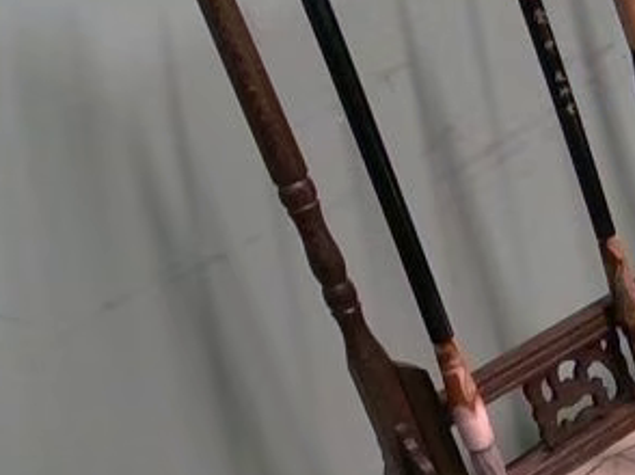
Give me the depth of the spot at pixel (465, 236). Give it in cm.

41.8 centimeters

Estimate the camera's range to the spot at pixel (217, 331). Give it in cm.

37.5 centimeters

What depth does the camera see the spot at pixel (422, 100) at? Give it in cm.

40.4 centimeters

Can you tell how far the spot at pixel (139, 422) is from the camera? Give it in cm.

36.3 centimeters

How long would a straight line from the spot at pixel (171, 396) to the spot at pixel (139, 422) be? Give it in cm.

1.7 centimeters

